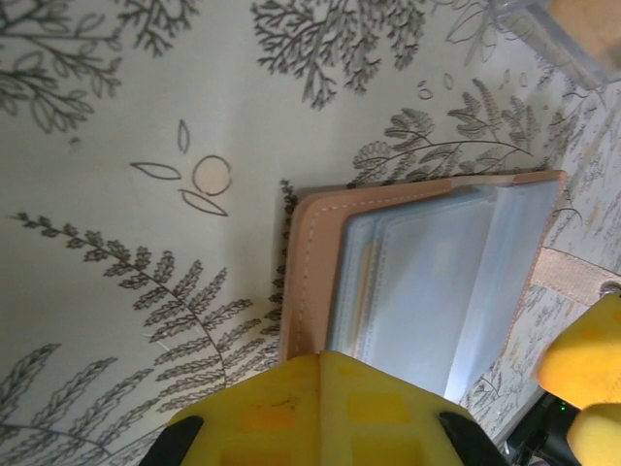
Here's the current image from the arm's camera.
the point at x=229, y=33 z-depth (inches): 2.4
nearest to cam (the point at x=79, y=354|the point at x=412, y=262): point at x=79, y=354
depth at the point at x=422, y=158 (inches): 4.2
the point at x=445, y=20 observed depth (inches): 3.7
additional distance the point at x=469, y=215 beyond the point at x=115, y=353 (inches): 2.0
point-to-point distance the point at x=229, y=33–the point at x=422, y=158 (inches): 2.6
